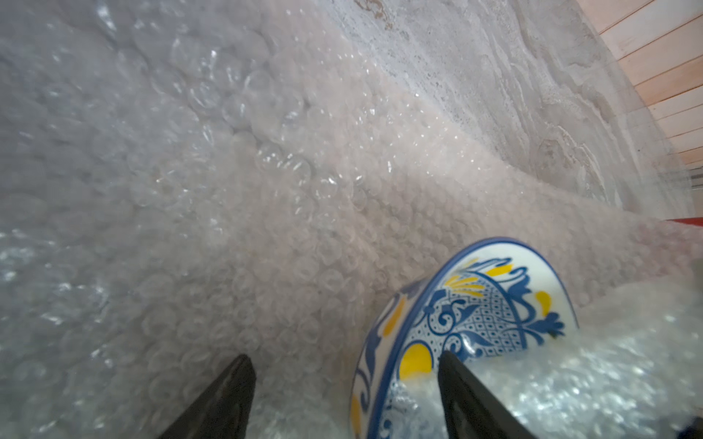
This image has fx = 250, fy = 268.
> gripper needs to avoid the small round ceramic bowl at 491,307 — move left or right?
left
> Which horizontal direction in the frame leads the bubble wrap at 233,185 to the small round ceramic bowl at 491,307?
right
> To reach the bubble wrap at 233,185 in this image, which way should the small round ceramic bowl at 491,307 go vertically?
up
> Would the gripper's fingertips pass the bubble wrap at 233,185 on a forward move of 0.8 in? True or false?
False
